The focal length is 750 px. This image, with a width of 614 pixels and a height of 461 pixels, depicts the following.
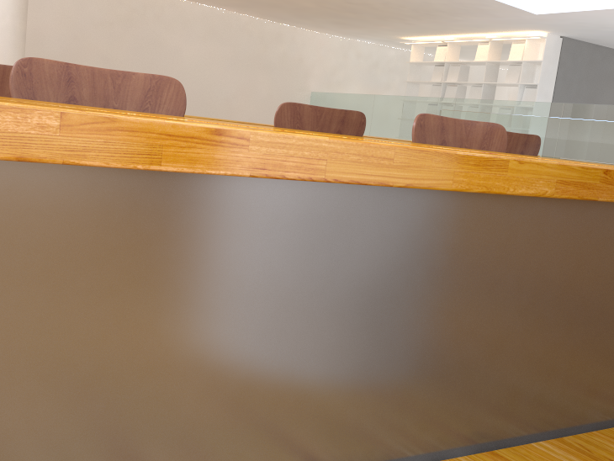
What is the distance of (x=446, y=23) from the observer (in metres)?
11.1

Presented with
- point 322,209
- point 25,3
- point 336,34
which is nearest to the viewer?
point 322,209

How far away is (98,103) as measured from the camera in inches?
62.3

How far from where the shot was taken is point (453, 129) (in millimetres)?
2242

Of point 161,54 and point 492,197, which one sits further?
point 161,54

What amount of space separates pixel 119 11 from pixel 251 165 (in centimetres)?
1163

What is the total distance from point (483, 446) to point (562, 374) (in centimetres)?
18

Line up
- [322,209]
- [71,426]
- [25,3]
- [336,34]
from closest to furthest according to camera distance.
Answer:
[71,426] < [322,209] < [25,3] < [336,34]

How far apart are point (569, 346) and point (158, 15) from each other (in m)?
11.7

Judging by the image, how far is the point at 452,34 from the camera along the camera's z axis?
12091 mm

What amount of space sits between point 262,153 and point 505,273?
1.42ft

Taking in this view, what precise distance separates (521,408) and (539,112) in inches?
360

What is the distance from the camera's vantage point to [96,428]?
729mm

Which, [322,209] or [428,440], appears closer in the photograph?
[322,209]

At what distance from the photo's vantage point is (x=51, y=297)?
68cm

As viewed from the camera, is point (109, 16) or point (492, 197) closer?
point (492, 197)

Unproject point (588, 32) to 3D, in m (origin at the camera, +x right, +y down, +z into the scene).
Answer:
(3.87, -2.73, 10.57)

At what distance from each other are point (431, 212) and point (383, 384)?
0.22 metres

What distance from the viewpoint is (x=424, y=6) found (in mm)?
10204

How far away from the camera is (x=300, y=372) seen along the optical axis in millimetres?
863

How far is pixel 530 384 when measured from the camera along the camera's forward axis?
1108 mm

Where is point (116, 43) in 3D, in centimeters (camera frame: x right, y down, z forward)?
(-300, -294, 1159)

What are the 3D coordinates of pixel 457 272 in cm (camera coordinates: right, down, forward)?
(19, 5, 98)
